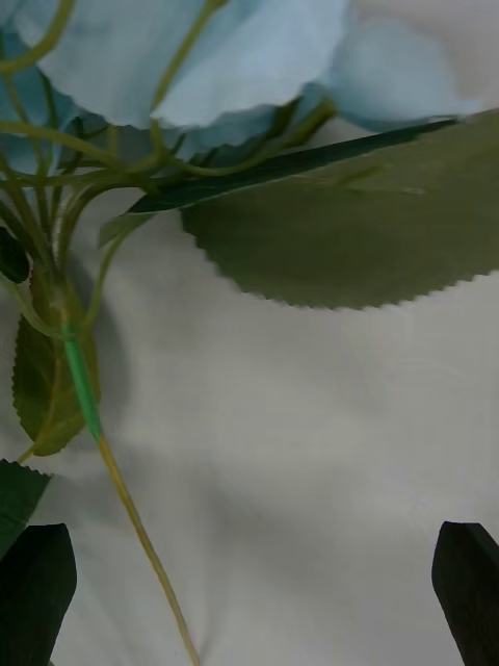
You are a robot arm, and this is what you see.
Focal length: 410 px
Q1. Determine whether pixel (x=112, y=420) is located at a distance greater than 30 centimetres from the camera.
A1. No.

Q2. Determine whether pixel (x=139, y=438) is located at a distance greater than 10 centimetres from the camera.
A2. Yes.

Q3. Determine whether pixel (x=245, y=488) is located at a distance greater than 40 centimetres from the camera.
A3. No.

